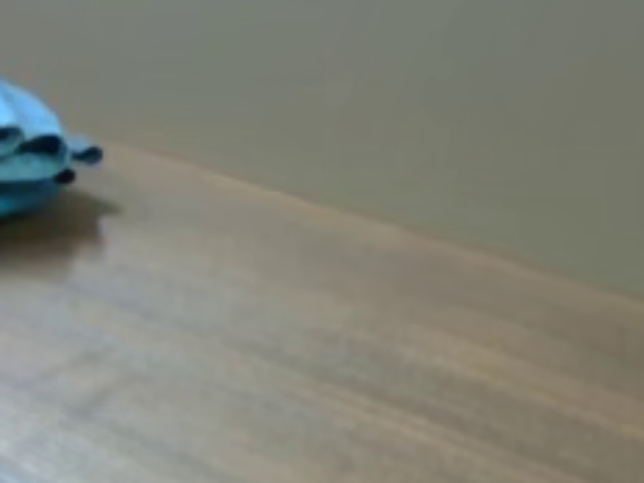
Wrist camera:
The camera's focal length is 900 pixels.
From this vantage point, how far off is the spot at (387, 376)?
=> Looks like 19.9in.
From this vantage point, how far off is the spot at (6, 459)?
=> Looks like 16.9in.
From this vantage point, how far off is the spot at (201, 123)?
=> Looks like 31.7in.
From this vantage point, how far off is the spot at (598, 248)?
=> Looks like 24.6in.
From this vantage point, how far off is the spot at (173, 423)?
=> Looks like 18.1in.
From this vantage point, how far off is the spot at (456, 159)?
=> Looks like 26.4in.
